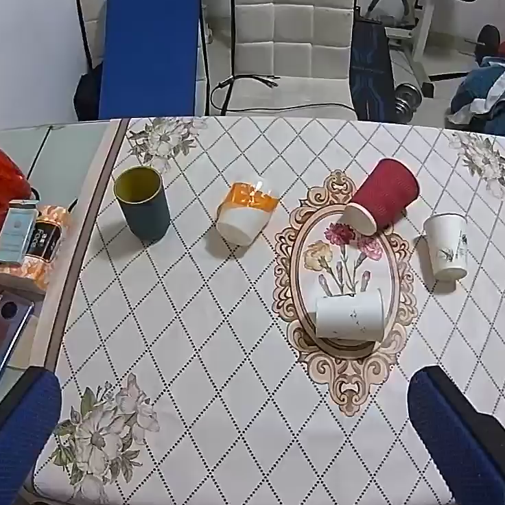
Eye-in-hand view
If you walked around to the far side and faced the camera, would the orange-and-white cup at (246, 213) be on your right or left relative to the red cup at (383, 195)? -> right
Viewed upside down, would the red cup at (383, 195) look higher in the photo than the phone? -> no
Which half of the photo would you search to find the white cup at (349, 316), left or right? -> right
